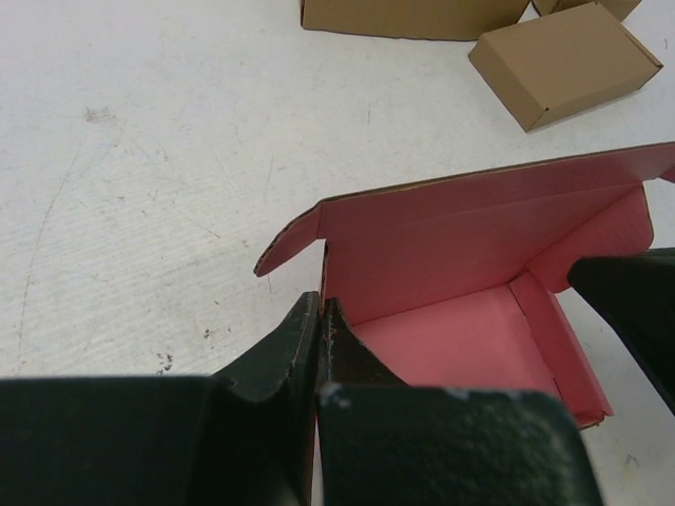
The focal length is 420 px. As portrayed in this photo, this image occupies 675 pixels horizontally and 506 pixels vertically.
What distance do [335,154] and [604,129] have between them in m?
0.228

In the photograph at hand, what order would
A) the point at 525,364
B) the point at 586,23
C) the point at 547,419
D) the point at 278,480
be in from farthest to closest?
the point at 586,23 → the point at 525,364 → the point at 278,480 → the point at 547,419

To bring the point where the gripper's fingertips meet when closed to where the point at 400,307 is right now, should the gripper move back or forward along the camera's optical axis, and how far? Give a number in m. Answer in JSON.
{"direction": "forward", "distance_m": 0.067}

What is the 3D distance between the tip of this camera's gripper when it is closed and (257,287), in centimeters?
10.1

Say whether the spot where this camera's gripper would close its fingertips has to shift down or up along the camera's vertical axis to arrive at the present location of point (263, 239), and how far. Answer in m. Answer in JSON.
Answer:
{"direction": "up", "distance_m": 0.028}

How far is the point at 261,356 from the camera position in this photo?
0.089 meters

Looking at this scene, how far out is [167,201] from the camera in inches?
10.10

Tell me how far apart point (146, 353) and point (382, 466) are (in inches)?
8.65

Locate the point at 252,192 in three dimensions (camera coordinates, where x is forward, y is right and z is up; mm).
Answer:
(268, -53, 42)

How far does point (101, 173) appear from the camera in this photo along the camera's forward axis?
0.258m

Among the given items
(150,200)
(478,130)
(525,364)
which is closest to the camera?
(525,364)

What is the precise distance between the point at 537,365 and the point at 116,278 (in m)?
0.238

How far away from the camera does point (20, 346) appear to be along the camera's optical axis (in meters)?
0.212

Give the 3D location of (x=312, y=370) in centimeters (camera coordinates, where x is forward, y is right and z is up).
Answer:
(9.0, -0.5, -2.4)

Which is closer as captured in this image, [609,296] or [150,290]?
[609,296]

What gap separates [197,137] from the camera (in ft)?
0.915

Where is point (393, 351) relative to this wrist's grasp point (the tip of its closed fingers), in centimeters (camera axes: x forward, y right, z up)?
(6.7, 3.5, -3.2)

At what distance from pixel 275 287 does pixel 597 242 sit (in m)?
0.163

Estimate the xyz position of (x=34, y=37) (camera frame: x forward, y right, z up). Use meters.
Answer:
(0.293, -0.215, 0.158)

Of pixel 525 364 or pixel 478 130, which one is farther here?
pixel 478 130

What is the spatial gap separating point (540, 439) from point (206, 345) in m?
0.216

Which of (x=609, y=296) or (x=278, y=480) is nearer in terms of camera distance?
(x=278, y=480)

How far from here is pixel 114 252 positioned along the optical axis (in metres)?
0.239

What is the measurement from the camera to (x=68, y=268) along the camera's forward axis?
232mm

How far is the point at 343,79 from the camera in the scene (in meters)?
0.318

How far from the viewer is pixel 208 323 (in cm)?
23.0

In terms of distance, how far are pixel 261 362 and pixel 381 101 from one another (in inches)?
10.74
